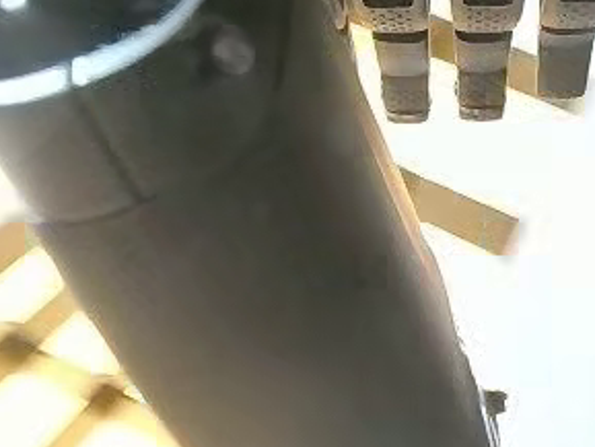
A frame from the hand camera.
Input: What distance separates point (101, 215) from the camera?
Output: 5.8 centimetres.
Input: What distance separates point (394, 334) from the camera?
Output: 6.6 centimetres.
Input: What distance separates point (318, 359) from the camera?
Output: 6.4 centimetres.
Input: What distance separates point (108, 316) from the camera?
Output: 6.5 centimetres.
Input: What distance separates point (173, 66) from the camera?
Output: 5.1 centimetres.
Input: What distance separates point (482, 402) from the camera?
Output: 8.6 centimetres.
